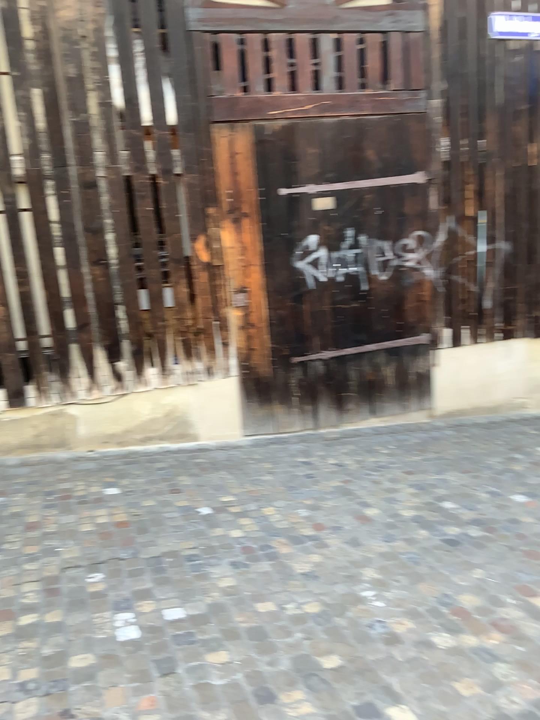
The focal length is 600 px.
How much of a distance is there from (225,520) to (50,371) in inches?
74.6

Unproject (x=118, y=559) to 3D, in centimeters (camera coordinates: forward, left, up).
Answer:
(307, 78, -104)

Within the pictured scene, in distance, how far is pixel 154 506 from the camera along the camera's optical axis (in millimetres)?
3732

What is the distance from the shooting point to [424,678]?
2.26 meters

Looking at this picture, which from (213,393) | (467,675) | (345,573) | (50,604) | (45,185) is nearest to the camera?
(467,675)

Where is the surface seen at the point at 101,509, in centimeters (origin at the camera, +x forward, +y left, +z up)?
(368, 104, -93)

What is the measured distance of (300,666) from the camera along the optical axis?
7.57 feet

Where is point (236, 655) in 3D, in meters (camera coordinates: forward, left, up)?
(2.36, 0.14, -1.17)

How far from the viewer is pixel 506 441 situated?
4.95 metres

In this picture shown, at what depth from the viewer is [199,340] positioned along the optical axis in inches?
190

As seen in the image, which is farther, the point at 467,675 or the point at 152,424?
the point at 152,424

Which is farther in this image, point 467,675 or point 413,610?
point 413,610

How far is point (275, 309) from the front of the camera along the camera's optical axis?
496cm

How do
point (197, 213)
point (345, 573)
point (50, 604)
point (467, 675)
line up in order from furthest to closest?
point (197, 213)
point (345, 573)
point (50, 604)
point (467, 675)

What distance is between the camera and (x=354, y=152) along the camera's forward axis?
16.1 ft

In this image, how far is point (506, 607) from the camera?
107 inches

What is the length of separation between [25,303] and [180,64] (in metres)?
2.09

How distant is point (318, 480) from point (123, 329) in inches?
74.0

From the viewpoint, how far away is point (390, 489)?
4051 mm

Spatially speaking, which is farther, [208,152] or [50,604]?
[208,152]

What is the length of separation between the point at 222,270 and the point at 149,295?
2.00 feet

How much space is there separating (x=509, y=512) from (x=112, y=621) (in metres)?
2.43

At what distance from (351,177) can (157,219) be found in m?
1.63
